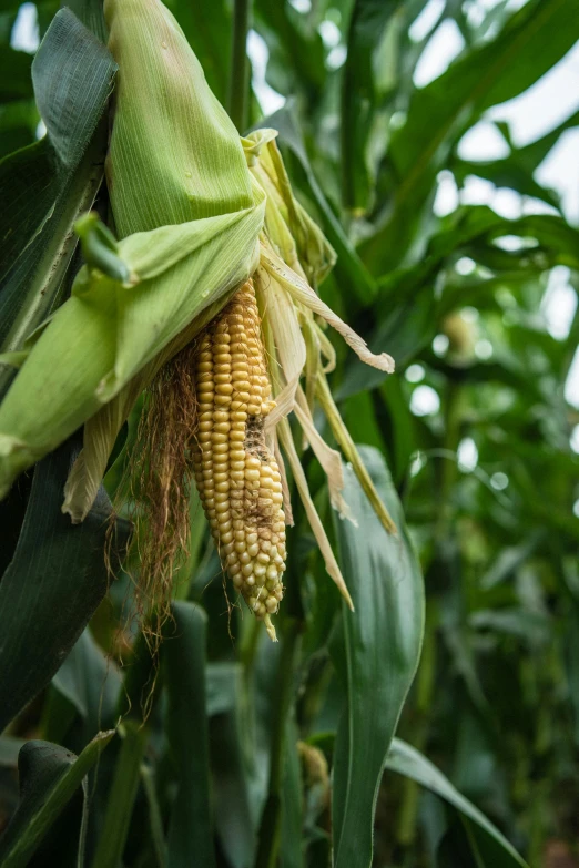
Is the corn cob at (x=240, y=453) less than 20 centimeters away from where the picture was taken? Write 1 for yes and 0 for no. 0
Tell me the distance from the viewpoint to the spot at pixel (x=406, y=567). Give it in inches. 24.5
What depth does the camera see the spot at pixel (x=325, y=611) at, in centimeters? 67.0
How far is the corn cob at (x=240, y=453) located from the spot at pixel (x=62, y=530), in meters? 0.088
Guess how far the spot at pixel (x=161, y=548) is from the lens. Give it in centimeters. 52.7
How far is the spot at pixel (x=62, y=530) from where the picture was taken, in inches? 19.8
